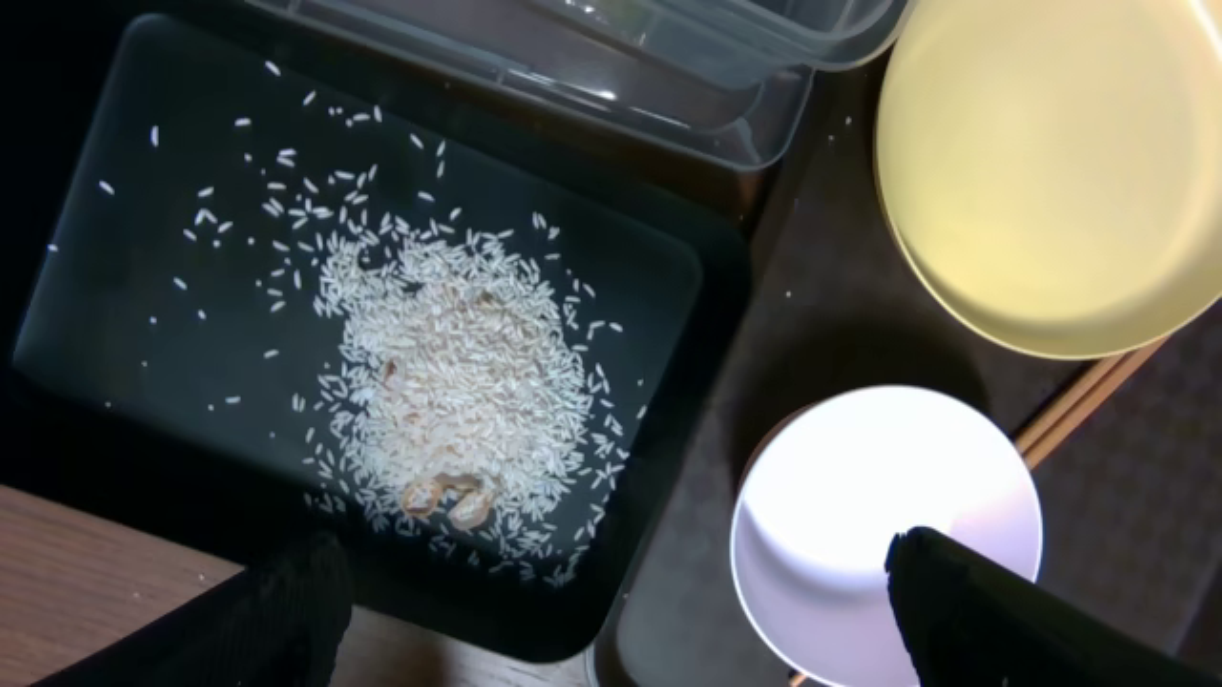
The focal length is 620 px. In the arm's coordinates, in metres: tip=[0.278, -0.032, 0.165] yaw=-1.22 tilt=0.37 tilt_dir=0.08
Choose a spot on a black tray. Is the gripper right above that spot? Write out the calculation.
Black tray: at (115, 325)
Going straight down, the gripper lands at: (570, 384)
Error right in the image ≈ -0.186 m
Error up in the image ≈ 0.025 m
Image right, in the arm's axes = (cos(yaw), sin(yaw)) = (cos(-1.22), sin(-1.22)) = (0.344, -0.939)
Image up, in the arm's axes = (-sin(yaw), cos(yaw)) = (0.939, 0.344)
Move = error right × image right + error up × image up = -0.186 × (0.344, -0.939) + 0.025 × (0.939, 0.344) = (-0.041, 0.183) m
Target = tip + move = (0.278, -0.032) + (-0.041, 0.183) = (0.237, 0.151) m
Distance to move = √((-0.041)² + 0.183²) = 0.188 m
Lined up (within 0.02 m)? 0.188 ≥ 0.02, so no
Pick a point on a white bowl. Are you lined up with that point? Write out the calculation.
White bowl: at (860, 497)
Going straight down, the gripper lands at: (570, 384)
Error right in the image ≈ 0.130 m
Error up in the image ≈ -0.052 m
Image right, in the arm's axes = (cos(yaw), sin(yaw)) = (cos(-1.22), sin(-1.22)) = (0.344, -0.939)
Image up, in the arm's axes = (-sin(yaw), cos(yaw)) = (0.939, 0.344)
Move = error right × image right + error up × image up = 0.130 × (0.344, -0.939) + (-0.052) × (0.939, 0.344) = (-0.004, -0.140) m
Target = tip + move = (0.278, -0.032) + (-0.004, -0.140) = (0.274, -0.172) m
Distance to move = √((-0.004)² + (-0.140)²) = 0.140 m
Lined up (within 0.02 m)? 0.140 ≥ 0.02, so no
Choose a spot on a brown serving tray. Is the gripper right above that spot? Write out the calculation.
Brown serving tray: at (802, 287)
Going straight down, the gripper lands at: (570, 384)
Error right in the image ≈ 0.101 m
Error up in the image ≈ 0.043 m
Image right, in the arm's axes = (cos(yaw), sin(yaw)) = (cos(-1.22), sin(-1.22)) = (0.344, -0.939)
Image up, in the arm's axes = (-sin(yaw), cos(yaw)) = (0.939, 0.344)
Move = error right × image right + error up × image up = 0.101 × (0.344, -0.939) + 0.043 × (0.939, 0.344) = (0.075, -0.080) m
Target = tip + move = (0.278, -0.032) + (0.075, -0.080) = (0.353, -0.112) m
Distance to move = √(0.075² + (-0.080)²) = 0.110 m
Lined up (within 0.02 m)? 0.110 ≥ 0.02, so no
